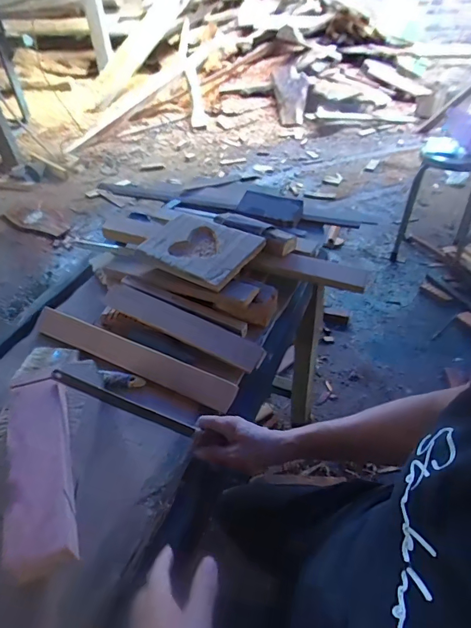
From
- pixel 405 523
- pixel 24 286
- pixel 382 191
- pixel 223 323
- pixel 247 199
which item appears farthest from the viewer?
pixel 382 191

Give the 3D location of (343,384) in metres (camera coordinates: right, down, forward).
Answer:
(0.385, 0.253, 1.494)

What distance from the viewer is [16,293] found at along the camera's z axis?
200.9cm

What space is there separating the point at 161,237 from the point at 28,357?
1.104 ft

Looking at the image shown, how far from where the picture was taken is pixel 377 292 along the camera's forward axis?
186.4cm

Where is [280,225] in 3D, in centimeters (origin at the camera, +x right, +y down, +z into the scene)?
(10.6, -20.9, 98.0)

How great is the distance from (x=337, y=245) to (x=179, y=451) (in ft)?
5.787

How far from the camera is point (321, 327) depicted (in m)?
1.694

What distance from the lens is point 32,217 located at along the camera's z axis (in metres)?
2.509

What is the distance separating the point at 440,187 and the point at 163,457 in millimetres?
2557

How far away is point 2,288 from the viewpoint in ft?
6.836

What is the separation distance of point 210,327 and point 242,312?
0.062 m

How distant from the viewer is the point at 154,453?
59.3cm

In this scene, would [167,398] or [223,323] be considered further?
[223,323]

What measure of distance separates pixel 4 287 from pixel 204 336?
5.776 feet

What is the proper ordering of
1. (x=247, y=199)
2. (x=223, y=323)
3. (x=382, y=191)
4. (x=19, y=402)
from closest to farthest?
(x=19, y=402) < (x=223, y=323) < (x=247, y=199) < (x=382, y=191)

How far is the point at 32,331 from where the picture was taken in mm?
792

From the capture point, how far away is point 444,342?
162.5 cm

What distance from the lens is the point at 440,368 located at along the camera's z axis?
152.3 cm

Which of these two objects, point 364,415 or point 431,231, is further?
point 431,231

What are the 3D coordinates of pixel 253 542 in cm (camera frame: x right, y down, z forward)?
(2.7, 33.4, 61.0)

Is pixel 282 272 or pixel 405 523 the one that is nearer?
pixel 405 523

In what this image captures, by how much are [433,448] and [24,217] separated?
8.944 feet
